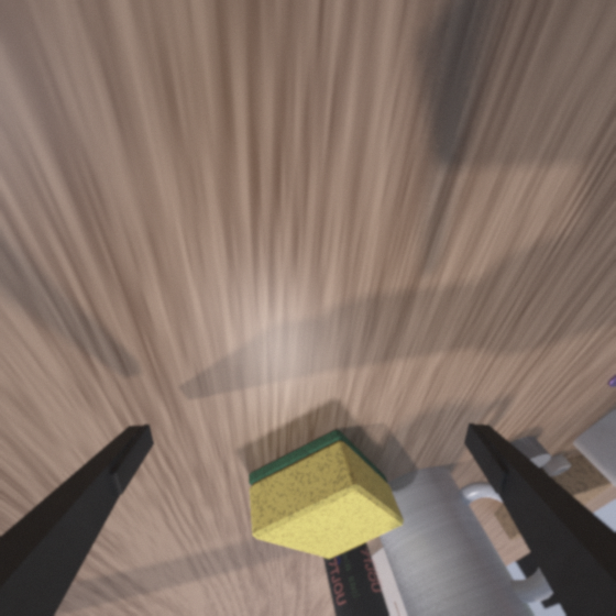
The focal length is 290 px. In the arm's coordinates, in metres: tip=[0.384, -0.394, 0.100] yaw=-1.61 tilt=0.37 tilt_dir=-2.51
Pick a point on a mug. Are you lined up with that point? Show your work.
Mug: at (451, 552)
Spot straight below the gripper: (292, 370)
Gap right in the picture ≈ 0.088 m
Gap up in the picture ≈ -0.139 m
Picture right, in the arm's axes = (cos(yaw), sin(yaw)) = (cos(-1.61), sin(-1.61)) = (-0.039, -0.999)
Picture up, in the arm's axes = (-sin(yaw), cos(yaw)) = (0.999, -0.039)
Move = gap right × picture right + gap up × picture up = 0.088 × (-0.039, -0.999) + (-0.139) × (0.999, -0.039) = (-0.142, -0.082) m
Target = tip + move = (0.384, -0.394) + (-0.142, -0.082) = (0.242, -0.476) m
Distance to move = √((-0.142)² + (-0.082)²) = 0.164 m
Lined up (within 0.02 m)? 0.164 ≥ 0.02, so no
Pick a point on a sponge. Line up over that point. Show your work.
Sponge: at (321, 498)
Spot straight below the gripper: (292, 370)
Gap right in the picture ≈ 0.006 m
Gap up in the picture ≈ -0.061 m
Picture right, in the arm's axes = (cos(yaw), sin(yaw)) = (cos(-1.61), sin(-1.61)) = (-0.039, -0.999)
Picture up, in the arm's axes = (-sin(yaw), cos(yaw)) = (0.999, -0.039)
Move = gap right × picture right + gap up × picture up = 0.006 × (-0.039, -0.999) + (-0.061) × (0.999, -0.039) = (-0.061, -0.004) m
Target = tip + move = (0.384, -0.394) + (-0.061, -0.004) = (0.323, -0.398) m
Distance to move = √((-0.061)² + (-0.004)²) = 0.061 m
Lined up already (within 0.02 m)? 0.061 ≥ 0.02, so no
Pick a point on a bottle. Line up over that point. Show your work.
Bottle: at (355, 583)
Spot straight below the gripper: (292, 370)
Gap right in the picture ≈ 0.039 m
Gap up in the picture ≈ -0.235 m
Picture right, in the arm's axes = (cos(yaw), sin(yaw)) = (cos(-1.61), sin(-1.61)) = (-0.039, -0.999)
Picture up, in the arm's axes = (-sin(yaw), cos(yaw)) = (0.999, -0.039)
Move = gap right × picture right + gap up × picture up = 0.039 × (-0.039, -0.999) + (-0.235) × (0.999, -0.039) = (-0.236, -0.030) m
Target = tip + move = (0.384, -0.394) + (-0.236, -0.030) = (0.148, -0.424) m
Distance to move = √((-0.236)² + (-0.030)²) = 0.238 m
Lined up already (within 0.02 m)? 0.238 ≥ 0.02, so no
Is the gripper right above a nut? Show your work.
Nut: at (557, 465)
Spot straight below the gripper: (292, 370)
Gap right in the picture ≈ 0.252 m
Gap up in the picture ≈ -0.196 m
Picture right, in the arm's axes = (cos(yaw), sin(yaw)) = (cos(-1.61), sin(-1.61)) = (-0.039, -0.999)
Picture up, in the arm's axes = (-sin(yaw), cos(yaw)) = (0.999, -0.039)
Move = gap right × picture right + gap up × picture up = 0.252 × (-0.039, -0.999) + (-0.196) × (0.999, -0.039) = (-0.206, -0.244) m
Target = tip + move = (0.384, -0.394) + (-0.206, -0.244) = (0.178, -0.638) m
Distance to move = √((-0.206)² + (-0.244)²) = 0.319 m
Lined up (within 0.02 m)? 0.319 ≥ 0.02, so no
